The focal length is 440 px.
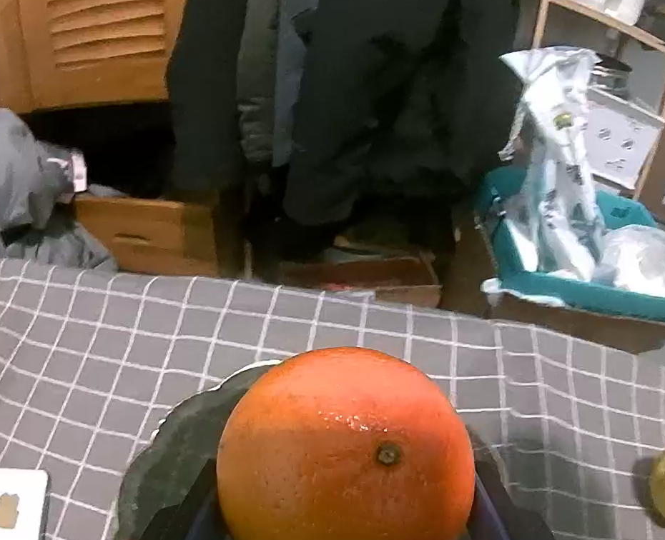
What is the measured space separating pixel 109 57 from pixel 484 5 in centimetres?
56.7

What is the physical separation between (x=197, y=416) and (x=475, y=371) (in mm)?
223

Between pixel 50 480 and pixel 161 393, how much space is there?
119 mm

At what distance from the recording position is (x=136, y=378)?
33.5 centimetres

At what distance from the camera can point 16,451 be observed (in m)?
0.269

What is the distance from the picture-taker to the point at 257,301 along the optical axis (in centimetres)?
38.7

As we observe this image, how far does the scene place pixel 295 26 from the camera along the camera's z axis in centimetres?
47.6

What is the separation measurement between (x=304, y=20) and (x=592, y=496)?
570mm

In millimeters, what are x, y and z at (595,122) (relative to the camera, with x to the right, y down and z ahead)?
(462, -289, 660)

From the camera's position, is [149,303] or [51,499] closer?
[51,499]

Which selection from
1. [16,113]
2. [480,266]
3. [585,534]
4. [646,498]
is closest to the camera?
[585,534]

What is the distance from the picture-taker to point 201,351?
13.84 inches

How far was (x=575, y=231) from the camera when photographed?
1.873ft

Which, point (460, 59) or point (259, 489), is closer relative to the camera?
point (259, 489)

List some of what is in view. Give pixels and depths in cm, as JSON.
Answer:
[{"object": "counter", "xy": [77, 342], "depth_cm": 35.2}, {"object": "white phone", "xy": [2, 538], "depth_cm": 20.2}]

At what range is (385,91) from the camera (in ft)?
1.681

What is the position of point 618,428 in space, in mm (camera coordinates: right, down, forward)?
(262, 133, 319)

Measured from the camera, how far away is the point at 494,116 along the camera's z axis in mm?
551
